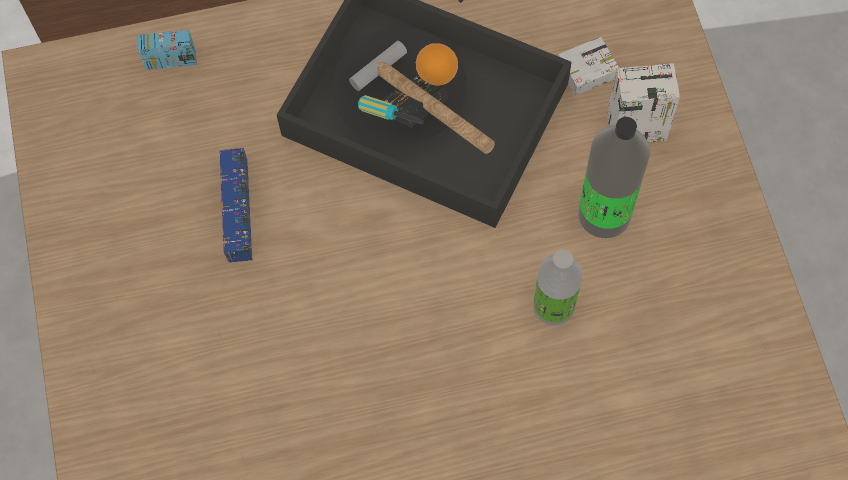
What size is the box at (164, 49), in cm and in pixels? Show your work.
Physical size ~ 9.3 cm
Edge pixels: (139, 52), (194, 47)
Size in the image = sqrt((194 - 139)**2 + (52 - 47)**2) = 55 px
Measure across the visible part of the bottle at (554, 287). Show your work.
Physical size ~ 6.5 cm
Edge pixels: (536, 284), (578, 291)
Size in the image = sqrt((578 - 536)**2 + (291 - 284)**2) = 43 px
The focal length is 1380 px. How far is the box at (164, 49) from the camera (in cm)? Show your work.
Distance = focal length * physical size / size in the image = 1380 * 9.3 / 55 = 233.3 cm
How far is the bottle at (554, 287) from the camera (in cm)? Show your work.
Distance = focal length * physical size / size in the image = 1380 * 6.5 / 43 = 208.6 cm
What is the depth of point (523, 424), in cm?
214.9
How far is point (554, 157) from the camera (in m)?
2.328
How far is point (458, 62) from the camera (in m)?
2.372
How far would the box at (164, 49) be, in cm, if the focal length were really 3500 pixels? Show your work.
Distance = focal length * physical size / size in the image = 3500 * 9.3 / 55 = 591.8 cm
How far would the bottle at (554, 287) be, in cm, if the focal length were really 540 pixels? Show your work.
Distance = focal length * physical size / size in the image = 540 * 6.5 / 43 = 81.6 cm
